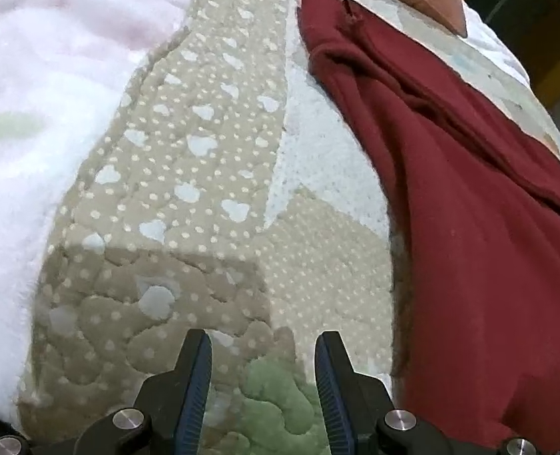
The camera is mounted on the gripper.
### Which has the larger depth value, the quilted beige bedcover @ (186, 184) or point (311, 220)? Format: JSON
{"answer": "point (311, 220)"}

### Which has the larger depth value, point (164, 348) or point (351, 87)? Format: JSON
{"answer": "point (351, 87)"}

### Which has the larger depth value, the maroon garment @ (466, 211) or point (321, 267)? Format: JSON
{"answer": "maroon garment @ (466, 211)"}

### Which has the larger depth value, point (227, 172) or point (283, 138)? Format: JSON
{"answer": "point (283, 138)"}

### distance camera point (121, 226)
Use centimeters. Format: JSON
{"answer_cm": 15.4}

